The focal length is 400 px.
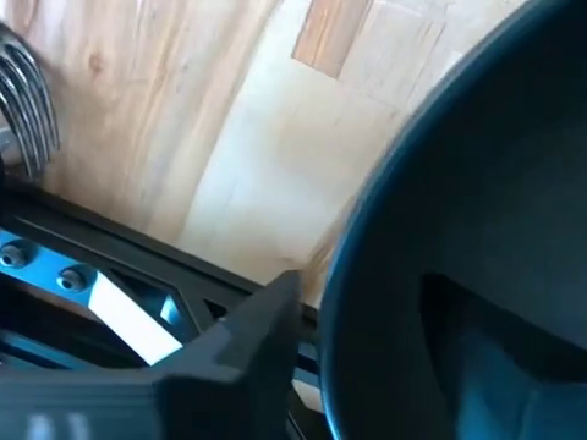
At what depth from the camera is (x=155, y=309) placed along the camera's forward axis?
14.8cm

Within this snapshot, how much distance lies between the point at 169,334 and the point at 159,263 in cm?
2.9

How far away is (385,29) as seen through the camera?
116 mm

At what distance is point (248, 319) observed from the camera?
7.5cm

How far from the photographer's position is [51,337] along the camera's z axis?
0.569 feet

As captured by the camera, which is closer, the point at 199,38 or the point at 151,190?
the point at 199,38

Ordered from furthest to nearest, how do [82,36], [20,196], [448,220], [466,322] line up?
[20,196], [82,36], [448,220], [466,322]

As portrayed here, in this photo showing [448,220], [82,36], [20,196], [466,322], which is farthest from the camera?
[20,196]

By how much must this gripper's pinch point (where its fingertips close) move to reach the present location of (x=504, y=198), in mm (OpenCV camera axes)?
(43, -27, 5)

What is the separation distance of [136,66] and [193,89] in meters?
0.019

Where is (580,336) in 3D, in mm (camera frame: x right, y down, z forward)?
(105, 43, 134)

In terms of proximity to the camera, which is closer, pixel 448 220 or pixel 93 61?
pixel 448 220

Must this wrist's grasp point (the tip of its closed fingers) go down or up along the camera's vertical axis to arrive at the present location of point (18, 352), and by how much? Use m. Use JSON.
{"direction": "down", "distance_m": 0.036}

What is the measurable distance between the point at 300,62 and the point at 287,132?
0.023 metres

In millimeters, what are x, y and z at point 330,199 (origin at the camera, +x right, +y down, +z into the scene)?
(14, -7, 143)

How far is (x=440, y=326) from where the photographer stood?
8.7 cm

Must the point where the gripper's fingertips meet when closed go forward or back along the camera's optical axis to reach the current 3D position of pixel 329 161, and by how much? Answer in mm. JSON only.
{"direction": "forward", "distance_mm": 29}

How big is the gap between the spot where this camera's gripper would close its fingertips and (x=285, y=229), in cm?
5.2

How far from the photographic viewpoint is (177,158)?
0.145 m

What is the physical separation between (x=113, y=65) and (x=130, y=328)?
91 millimetres

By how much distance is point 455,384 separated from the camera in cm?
8.0

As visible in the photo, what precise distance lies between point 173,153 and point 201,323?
0.197ft

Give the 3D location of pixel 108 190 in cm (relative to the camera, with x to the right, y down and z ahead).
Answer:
(-6.9, -1.1, 15.5)

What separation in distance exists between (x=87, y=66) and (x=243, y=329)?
0.364 ft

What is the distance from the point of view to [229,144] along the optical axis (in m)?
0.140

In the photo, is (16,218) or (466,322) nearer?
(466,322)

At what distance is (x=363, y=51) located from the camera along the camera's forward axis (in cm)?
12.0
